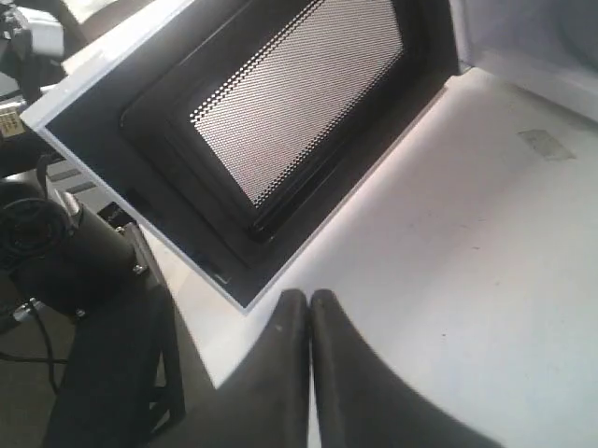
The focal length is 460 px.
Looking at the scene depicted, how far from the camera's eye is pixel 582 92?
0.378 m

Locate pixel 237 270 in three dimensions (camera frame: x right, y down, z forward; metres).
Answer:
(-0.050, 0.055, 0.385)

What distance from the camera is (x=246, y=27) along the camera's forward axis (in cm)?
30.8

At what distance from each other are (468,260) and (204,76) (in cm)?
25.2

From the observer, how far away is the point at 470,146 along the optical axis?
0.457 m

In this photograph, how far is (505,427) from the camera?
299 mm

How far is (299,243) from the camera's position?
0.420 meters

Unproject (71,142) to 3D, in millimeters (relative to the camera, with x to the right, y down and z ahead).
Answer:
(-129, -35, 264)

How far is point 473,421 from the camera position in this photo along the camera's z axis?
30.8cm

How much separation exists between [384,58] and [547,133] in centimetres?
16.9

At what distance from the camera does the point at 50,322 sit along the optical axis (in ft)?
1.668

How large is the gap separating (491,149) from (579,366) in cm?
21.1

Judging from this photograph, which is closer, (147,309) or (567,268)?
(567,268)

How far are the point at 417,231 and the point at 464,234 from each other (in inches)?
1.58

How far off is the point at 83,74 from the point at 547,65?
371 mm

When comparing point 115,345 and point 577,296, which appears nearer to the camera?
point 577,296

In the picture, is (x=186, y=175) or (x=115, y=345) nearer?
(x=186, y=175)

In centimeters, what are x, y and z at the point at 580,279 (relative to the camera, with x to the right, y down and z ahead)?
(20.7, 5.5, 34.0)

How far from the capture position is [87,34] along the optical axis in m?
1.085

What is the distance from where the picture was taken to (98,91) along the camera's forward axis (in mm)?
262
